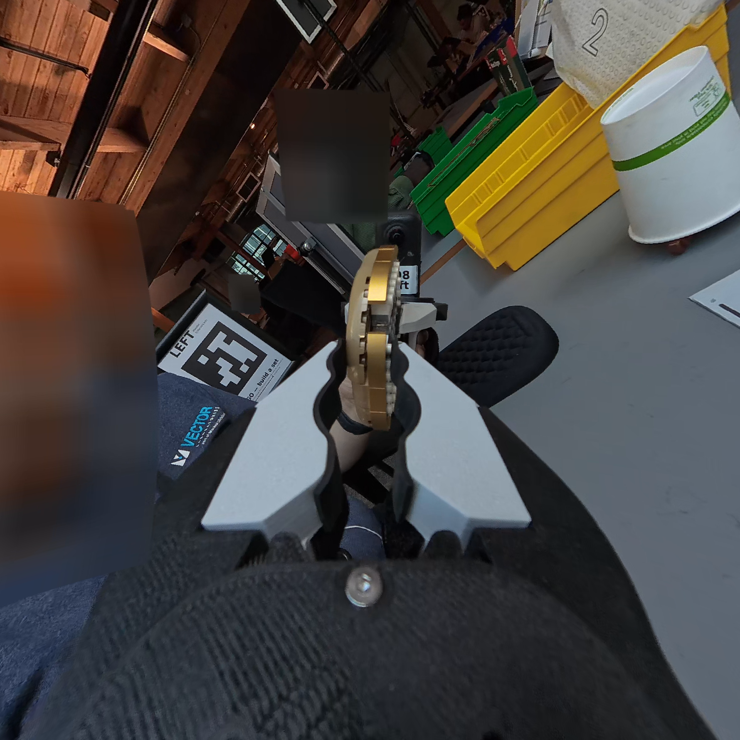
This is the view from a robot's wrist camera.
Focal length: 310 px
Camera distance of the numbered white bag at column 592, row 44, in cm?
39.2cm

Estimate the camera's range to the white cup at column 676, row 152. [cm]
23.3cm

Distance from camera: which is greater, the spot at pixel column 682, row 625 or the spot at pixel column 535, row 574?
the spot at pixel column 682, row 625

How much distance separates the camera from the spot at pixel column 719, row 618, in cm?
14.7cm

